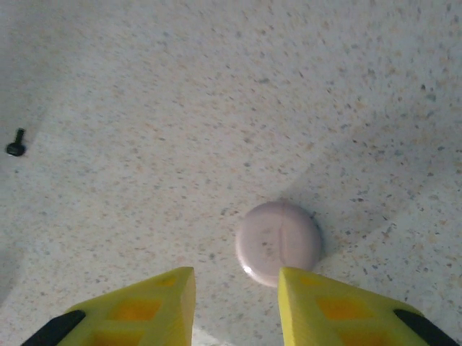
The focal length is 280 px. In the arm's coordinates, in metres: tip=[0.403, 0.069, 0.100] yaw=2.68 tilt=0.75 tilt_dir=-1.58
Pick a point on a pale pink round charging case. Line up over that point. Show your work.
Pale pink round charging case: at (279, 242)
Going straight down, the gripper lands at: (283, 261)
Error right in the image ~ -0.002 m
Error up in the image ~ 0.010 m
Image right, in the arm's axes = (cos(yaw), sin(yaw)) = (cos(2.68), sin(2.68)) = (-0.895, 0.445)
Image up, in the arm's axes = (-sin(yaw), cos(yaw)) = (-0.445, -0.895)
Move = error right * image right + error up * image up = -0.002 * (-0.895, 0.445) + 0.010 * (-0.445, -0.895) = (-0.003, -0.010) m
New position = tip + move = (0.403, 0.069) + (-0.003, -0.010) = (0.400, 0.059) m
Length of the move = sqrt((-0.003)**2 + (-0.010)**2) = 0.010 m
Already lined up (within 0.02 m)? 0.010 < 0.02, so yes
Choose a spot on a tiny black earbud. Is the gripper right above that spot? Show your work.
Tiny black earbud: at (15, 143)
Going straight down, the gripper lands at: (283, 261)
Error right in the image ~ -0.290 m
Error up in the image ~ 0.114 m
Image right, in the arm's axes = (cos(yaw), sin(yaw)) = (cos(2.68), sin(2.68)) = (-0.895, 0.445)
Image up, in the arm's axes = (-sin(yaw), cos(yaw)) = (-0.445, -0.895)
Move = error right * image right + error up * image up = -0.290 * (-0.895, 0.445) + 0.114 * (-0.445, -0.895) = (0.209, -0.231) m
New position = tip + move = (0.403, 0.069) + (0.209, -0.231) = (0.612, -0.162) m
Length of the move = sqrt(0.209**2 + (-0.231)**2) = 0.312 m
Lined up (within 0.02 m)? 0.312 >= 0.02, so no
